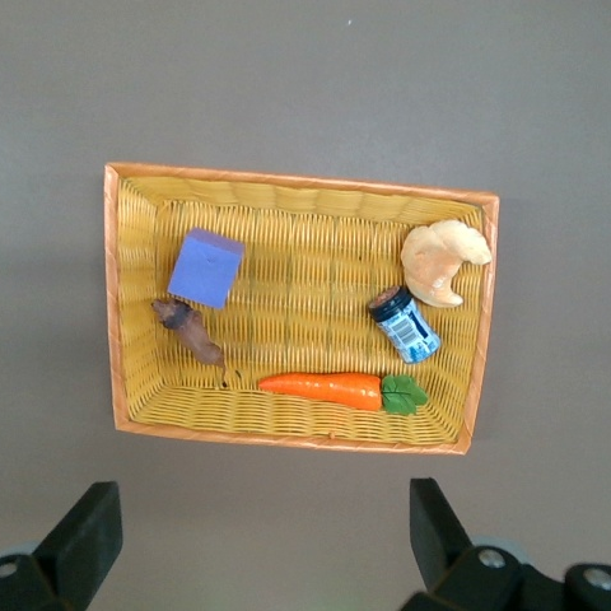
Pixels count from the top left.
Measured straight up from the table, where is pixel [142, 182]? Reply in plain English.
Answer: Its height is 5.5 cm.
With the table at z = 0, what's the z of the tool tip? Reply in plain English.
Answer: I'd estimate 41.0 cm.
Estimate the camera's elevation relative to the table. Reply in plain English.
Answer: The camera is at 55.9 cm.
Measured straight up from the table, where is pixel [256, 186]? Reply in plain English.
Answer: It's 6.2 cm up.
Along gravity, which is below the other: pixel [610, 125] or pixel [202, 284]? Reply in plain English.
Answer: Pixel [610, 125] is lower.
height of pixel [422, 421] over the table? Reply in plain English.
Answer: It's 2.8 cm up.
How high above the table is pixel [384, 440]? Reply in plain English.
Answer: It's 5.4 cm up.
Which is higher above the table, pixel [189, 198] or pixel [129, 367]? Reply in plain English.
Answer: Pixel [129, 367] is higher.
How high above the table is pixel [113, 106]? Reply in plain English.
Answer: It's 0.0 cm up.
